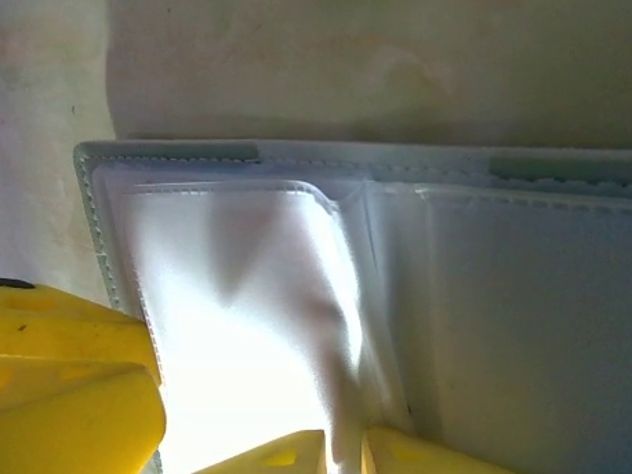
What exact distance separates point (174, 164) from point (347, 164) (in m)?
0.04

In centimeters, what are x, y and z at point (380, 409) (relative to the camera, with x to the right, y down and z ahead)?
(1.1, 2.8, 8.7)

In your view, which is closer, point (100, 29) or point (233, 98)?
point (233, 98)

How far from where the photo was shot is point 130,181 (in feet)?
0.37

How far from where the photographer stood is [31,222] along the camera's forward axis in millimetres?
182

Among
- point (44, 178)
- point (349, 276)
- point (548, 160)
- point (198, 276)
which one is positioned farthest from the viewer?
point (44, 178)

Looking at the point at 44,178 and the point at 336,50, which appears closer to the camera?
the point at 336,50

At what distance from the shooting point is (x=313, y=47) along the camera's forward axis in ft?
0.26

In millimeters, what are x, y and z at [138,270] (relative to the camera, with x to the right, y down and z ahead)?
(-39, 7, 119)

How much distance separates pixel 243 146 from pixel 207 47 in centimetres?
1.9

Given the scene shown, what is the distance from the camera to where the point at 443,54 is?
0.219ft

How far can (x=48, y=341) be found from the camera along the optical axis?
114 mm

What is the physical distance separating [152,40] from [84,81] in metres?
0.03

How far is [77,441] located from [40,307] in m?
0.05

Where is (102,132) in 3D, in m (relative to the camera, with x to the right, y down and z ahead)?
(-0.051, -0.025, 0.131)

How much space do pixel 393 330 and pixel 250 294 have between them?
0.03 metres

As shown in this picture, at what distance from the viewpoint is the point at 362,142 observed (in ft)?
0.26

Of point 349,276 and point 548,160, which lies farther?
point 349,276

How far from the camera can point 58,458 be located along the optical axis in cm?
7.9

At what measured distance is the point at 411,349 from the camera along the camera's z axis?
0.261 ft

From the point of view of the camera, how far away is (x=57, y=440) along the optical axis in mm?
79

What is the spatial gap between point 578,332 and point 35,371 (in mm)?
82

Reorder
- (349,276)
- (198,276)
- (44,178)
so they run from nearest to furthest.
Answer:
(349,276), (198,276), (44,178)
